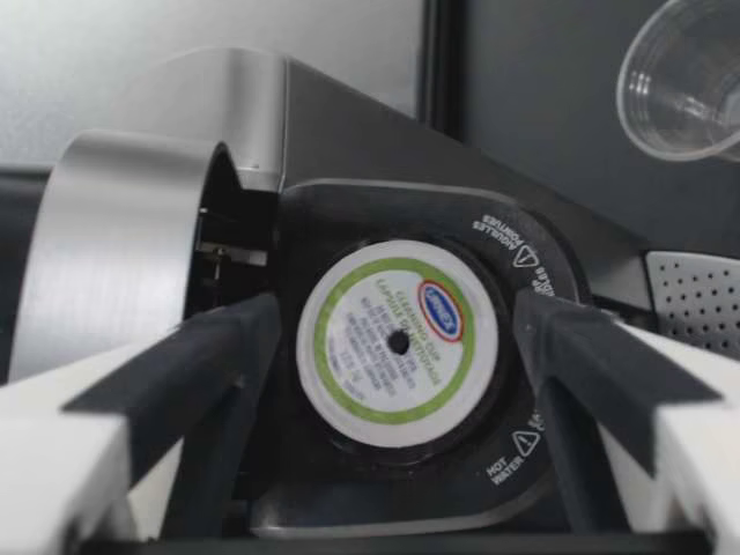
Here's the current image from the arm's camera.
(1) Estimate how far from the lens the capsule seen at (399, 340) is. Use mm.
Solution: 185 millimeters
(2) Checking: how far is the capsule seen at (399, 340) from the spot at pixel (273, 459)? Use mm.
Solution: 51 millimeters
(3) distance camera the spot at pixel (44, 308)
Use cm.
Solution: 14.8 centimeters
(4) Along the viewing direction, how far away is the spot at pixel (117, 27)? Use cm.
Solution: 50.1 centimeters
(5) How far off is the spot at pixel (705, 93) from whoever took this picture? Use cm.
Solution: 41.1 centimeters
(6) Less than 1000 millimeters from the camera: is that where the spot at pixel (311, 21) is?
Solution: yes
